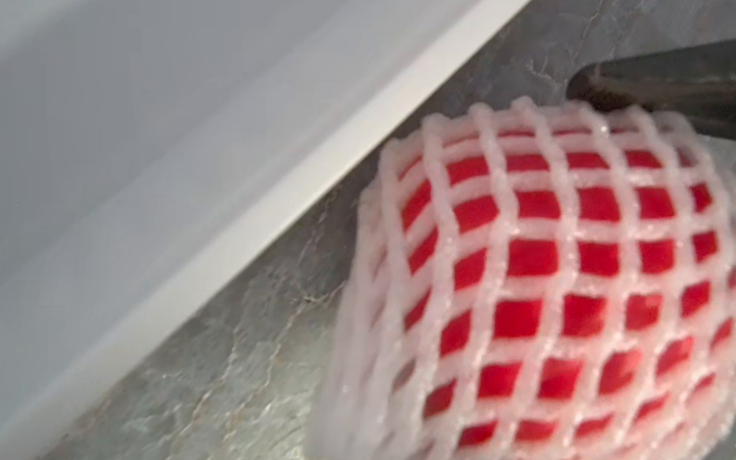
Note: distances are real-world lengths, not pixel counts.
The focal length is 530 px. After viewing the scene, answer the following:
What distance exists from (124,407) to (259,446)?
35mm

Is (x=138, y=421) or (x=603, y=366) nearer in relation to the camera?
(x=603, y=366)

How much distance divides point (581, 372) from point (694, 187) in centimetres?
3.9

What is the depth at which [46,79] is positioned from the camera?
0.130m

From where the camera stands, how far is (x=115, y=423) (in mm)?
147

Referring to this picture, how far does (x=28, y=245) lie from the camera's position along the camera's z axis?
0.134 metres

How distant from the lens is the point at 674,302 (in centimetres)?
8.4

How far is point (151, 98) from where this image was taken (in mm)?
136

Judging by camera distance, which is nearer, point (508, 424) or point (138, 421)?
point (508, 424)

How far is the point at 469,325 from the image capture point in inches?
3.40

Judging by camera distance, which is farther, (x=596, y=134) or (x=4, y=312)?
(x=4, y=312)

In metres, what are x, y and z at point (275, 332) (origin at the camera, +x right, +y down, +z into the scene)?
(-0.023, 0.026, 0.154)

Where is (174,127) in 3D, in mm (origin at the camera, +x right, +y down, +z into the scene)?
(-44, -23, 138)

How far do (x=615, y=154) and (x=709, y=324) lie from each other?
0.109 ft

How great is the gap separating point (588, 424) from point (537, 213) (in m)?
0.034

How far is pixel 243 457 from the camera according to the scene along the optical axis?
0.156m

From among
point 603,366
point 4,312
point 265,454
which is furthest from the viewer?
point 265,454

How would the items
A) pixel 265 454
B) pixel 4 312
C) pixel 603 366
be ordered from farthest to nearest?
pixel 265 454 > pixel 4 312 > pixel 603 366

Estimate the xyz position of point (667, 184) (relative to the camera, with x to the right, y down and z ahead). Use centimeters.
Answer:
(5.4, -0.8, 8.7)

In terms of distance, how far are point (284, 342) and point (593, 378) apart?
0.309 ft

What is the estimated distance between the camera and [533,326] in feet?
0.275

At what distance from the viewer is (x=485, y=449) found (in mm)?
84

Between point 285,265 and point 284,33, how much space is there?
0.057 meters
